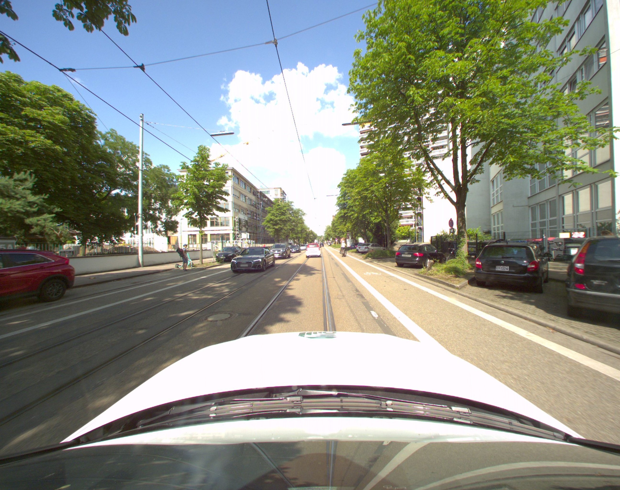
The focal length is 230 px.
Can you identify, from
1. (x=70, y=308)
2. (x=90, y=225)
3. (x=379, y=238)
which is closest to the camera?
(x=70, y=308)

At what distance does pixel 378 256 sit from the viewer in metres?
22.4

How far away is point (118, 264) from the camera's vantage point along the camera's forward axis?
598 inches

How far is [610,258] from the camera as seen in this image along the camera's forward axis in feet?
16.0

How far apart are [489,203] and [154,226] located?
41707mm

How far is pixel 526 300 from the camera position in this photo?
5857mm

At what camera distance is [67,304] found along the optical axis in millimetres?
6884

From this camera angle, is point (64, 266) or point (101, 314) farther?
point (64, 266)

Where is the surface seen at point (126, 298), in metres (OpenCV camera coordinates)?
(-5.90, 1.70, 7.27)

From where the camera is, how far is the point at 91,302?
7.11 metres

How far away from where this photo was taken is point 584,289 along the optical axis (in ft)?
13.3

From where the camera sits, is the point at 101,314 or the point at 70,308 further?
the point at 70,308

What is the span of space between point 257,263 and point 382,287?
7.36 m

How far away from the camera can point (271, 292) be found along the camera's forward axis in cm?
737

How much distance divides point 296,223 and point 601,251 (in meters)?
56.7

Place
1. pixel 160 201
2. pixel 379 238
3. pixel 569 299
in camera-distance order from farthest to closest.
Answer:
1. pixel 379 238
2. pixel 160 201
3. pixel 569 299

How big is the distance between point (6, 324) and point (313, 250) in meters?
20.1

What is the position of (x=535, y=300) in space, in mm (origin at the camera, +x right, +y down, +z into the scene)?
(5480, 1401, 5749)

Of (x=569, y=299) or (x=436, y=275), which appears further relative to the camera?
(x=436, y=275)

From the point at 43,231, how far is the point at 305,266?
15.7 m

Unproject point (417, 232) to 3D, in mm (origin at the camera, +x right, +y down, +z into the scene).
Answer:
(13847, -1464, 31296)

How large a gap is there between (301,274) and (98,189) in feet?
74.5

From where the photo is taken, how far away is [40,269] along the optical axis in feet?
22.9
